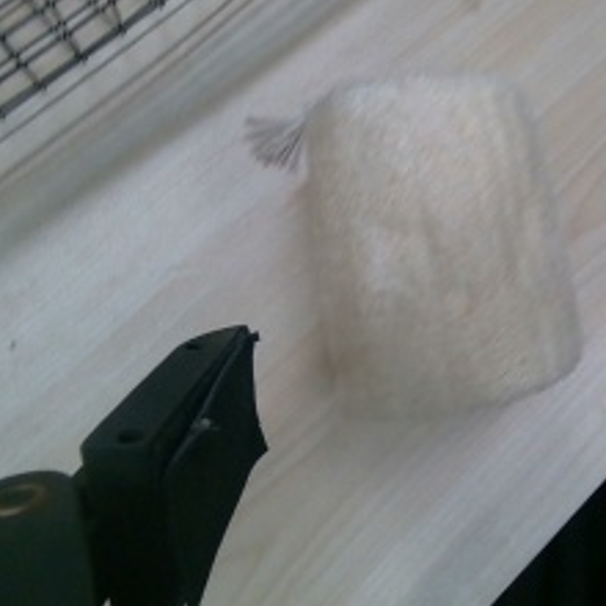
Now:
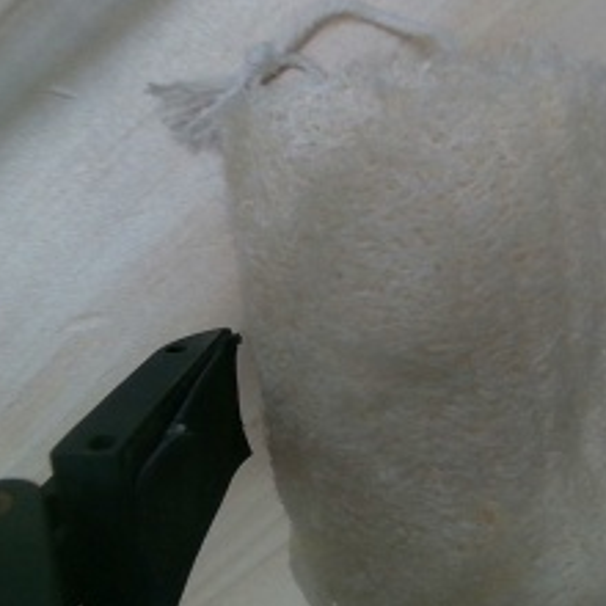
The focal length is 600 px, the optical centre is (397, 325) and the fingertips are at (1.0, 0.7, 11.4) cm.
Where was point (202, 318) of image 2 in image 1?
[260, 273]
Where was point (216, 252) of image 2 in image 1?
[273, 228]
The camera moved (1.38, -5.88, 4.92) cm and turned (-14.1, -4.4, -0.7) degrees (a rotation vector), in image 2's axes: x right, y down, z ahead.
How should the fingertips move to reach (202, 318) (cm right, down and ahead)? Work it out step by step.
In image 1: (260, 273)
Lens distortion: small
Without the rotation = (260, 273) rotated by (14.1, 4.4, 0.7) degrees = (304, 118)
Disparity in y = 118 − 318 = -200 px
Pixels from centre = 118 − 325 = -207 px
Depth = (focal length × move down − pixels from centre × move ahead) ÷ disparity = (600 × (-5.88) − (-207) × 4.92) ÷ (-200) = (-3528 − (-1018.44)) ÷ (-200) = -2509.56 ÷ (-200) = 12.5 cm
Right of the camera = (x − centre x) × depth ÷ focal length = (202 − 397) × 12.5 ÷ 600 = -4.1 cm
Down from the camera = (y − centre y) × depth ÷ focal length = (318 − 325) × 12.5 ÷ 600 = -0.1 cm
From the fingertips = (right, down, depth) − fingertips = (-4.1, -0.1, 12.5) − (1.0, 0.7, 11.4) = (-5.1, -0.8, 1.1) cm
Is that point where the fingertips would close? no
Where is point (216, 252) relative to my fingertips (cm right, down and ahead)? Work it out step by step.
In image 1: (273, 228)
Lens distortion: small
Without the rotation = (273, 228) rotated by (14.1, 4.4, 0.7) degrees = (315, 68)
Disparity in y = 68 − 252 = -184 px
Pixels from centre = 68 − 325 = -257 px
Depth = (focal length × move down − pixels from centre × move ahead) ÷ disparity = (600 × (-5.88) − (-257) × 4.92) ÷ (-184) = (-3528 − (-1264.44)) ÷ (-184) = -2263.56 ÷ (-184) = 12.3 cm
Right of the camera = (x − centre x) × depth ÷ focal length = (216 − 397) × 12.3 ÷ 600 = -3.7 cm
Down from the camera = (y − centre y) × depth ÷ focal length = (252 − 325) × 12.3 ÷ 600 = -1.5 cm
From the fingertips = (right, down, depth) − fingertips = (-3.7, -1.5, 12.3) − (1.0, 0.7, 11.4) = (-4.7, -2.2, 0.9) cm
Is that point where the fingertips would close? no
